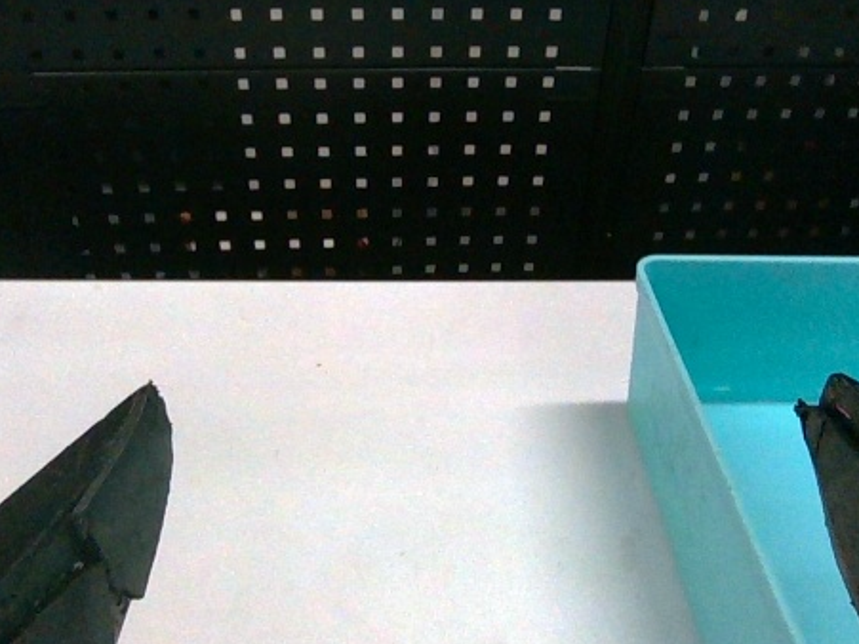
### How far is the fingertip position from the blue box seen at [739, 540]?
21.5cm

